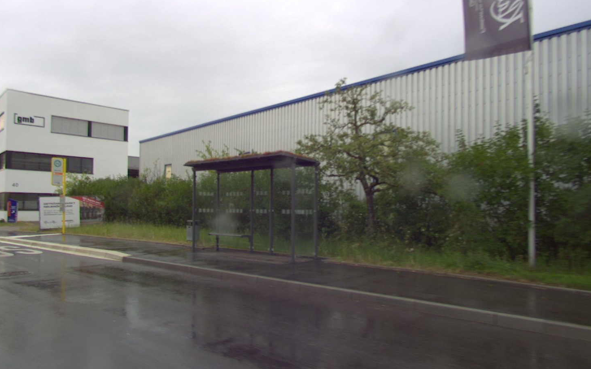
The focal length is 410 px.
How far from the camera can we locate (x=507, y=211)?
9.10 metres

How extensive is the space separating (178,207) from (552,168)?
45.2 feet

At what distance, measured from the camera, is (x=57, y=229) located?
21.2m

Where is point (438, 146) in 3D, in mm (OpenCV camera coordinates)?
(4533, -1172, 13433)

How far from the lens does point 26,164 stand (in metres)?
36.2

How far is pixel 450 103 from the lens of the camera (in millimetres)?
13333

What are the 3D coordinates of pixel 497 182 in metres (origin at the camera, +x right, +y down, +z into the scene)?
(3.84, -0.02, 8.10)

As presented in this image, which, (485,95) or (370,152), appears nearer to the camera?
(370,152)

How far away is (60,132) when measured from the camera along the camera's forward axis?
38.5m

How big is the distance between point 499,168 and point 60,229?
69.2ft

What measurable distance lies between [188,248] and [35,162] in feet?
106

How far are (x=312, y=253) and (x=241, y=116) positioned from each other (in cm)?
1161

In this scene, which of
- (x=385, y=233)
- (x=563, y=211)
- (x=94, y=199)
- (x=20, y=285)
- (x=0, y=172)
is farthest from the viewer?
(x=0, y=172)

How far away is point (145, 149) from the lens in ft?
92.6

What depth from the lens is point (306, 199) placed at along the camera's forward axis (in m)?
12.4

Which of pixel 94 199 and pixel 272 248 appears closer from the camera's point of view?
pixel 272 248

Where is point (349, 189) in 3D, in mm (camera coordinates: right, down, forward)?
(2048, 184, 15789)

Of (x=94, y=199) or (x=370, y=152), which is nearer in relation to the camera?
(x=370, y=152)

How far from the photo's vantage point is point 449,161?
10.9 metres

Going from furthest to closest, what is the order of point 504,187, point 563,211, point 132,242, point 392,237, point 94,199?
point 94,199, point 132,242, point 392,237, point 563,211, point 504,187

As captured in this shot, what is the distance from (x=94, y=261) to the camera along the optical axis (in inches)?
447

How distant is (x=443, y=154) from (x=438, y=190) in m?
2.20

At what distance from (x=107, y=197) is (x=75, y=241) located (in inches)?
125
